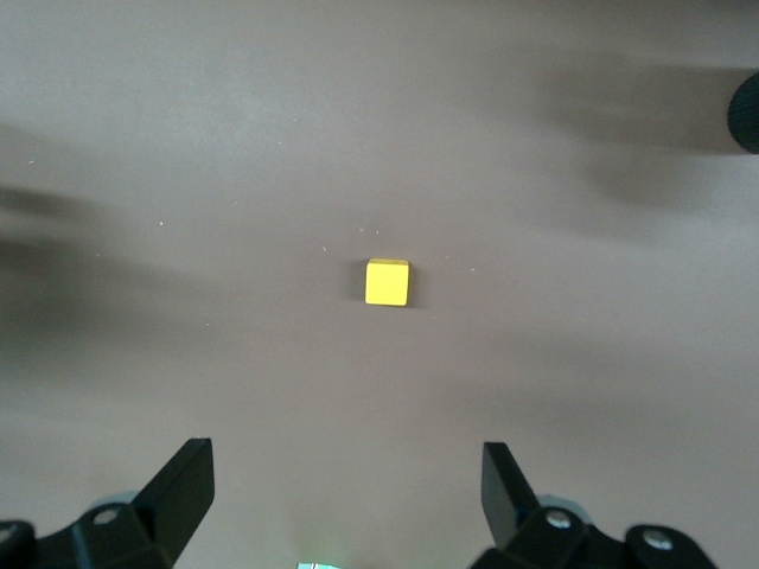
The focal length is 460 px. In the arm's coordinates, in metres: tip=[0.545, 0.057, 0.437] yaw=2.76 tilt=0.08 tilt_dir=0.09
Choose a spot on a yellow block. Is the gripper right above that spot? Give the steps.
Yellow block: pixel (387, 281)
Going straight down, the gripper lands at: (393, 286)
Gap right in the picture: about -0.008 m
Gap up in the picture: about 0.006 m
Picture right, in the arm's axes = (cos(yaw), sin(yaw)) = (cos(2.76), sin(2.76)) = (-0.928, 0.372)
Picture up, in the arm's axes = (-sin(yaw), cos(yaw)) = (-0.372, -0.928)
Move = gap right * picture right + gap up * picture up = -0.008 * (-0.928, 0.372) + 0.006 * (-0.372, -0.928) = (0.005, -0.009) m
Target = tip + move = (0.545, 0.057) + (0.005, -0.009) = (0.550, 0.048) m
Length of the move = sqrt(0.005^2 + (-0.009)^2) = 0.010 m
Lined up (within 0.02 m)? 0.010 < 0.02, so yes
